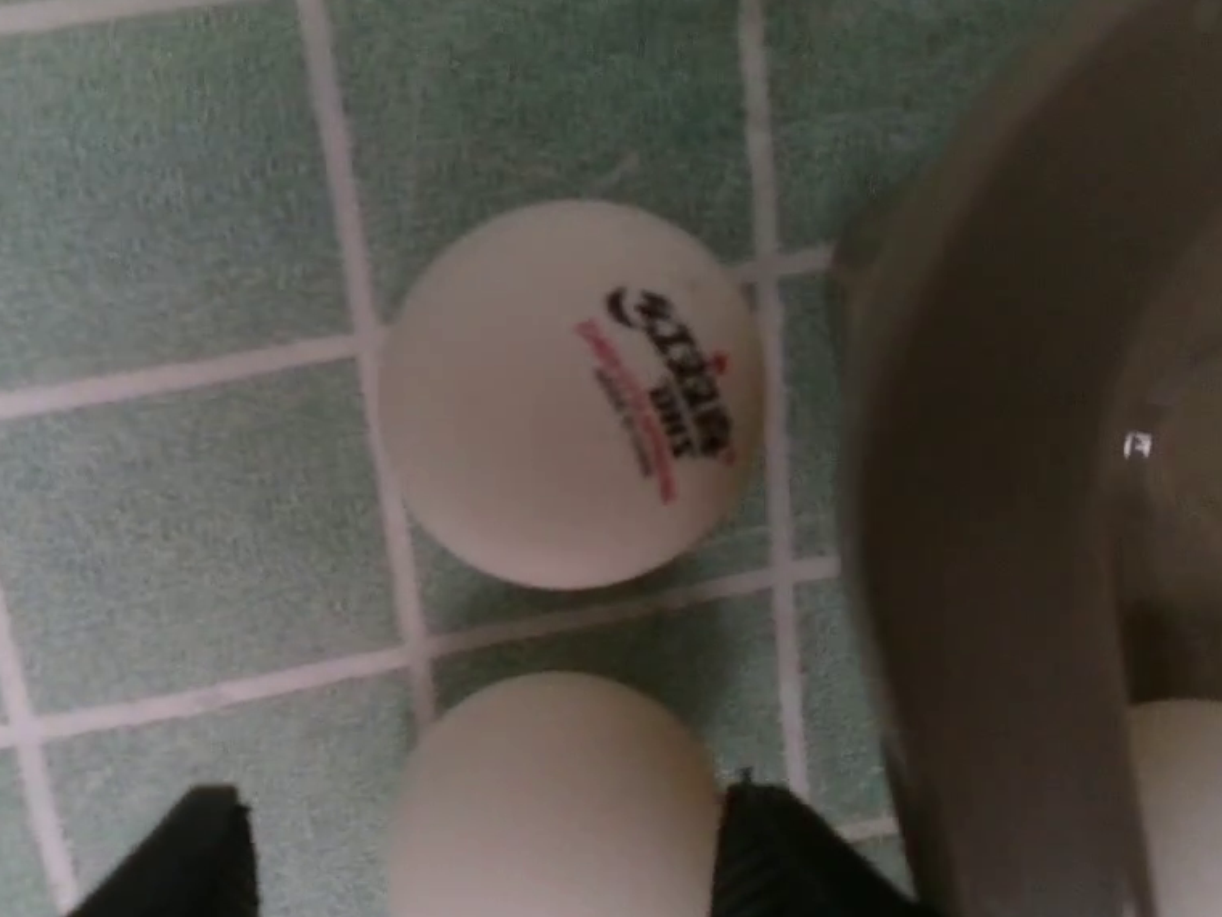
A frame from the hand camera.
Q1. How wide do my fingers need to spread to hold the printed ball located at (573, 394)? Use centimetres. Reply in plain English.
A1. In reality, the printed ball located at (573, 394) is 3.7 cm wide.

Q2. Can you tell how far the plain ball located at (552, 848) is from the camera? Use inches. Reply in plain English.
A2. The z-distance from the camera to the plain ball located at (552, 848) is 5.9 in.

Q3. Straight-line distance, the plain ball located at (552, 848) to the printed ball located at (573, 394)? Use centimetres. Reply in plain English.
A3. The direct distance between the plain ball located at (552, 848) and the printed ball located at (573, 394) works out to 4.9 cm.

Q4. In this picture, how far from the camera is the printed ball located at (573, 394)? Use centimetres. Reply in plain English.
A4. The printed ball located at (573, 394) appears at a camera distance of 13.1 cm.

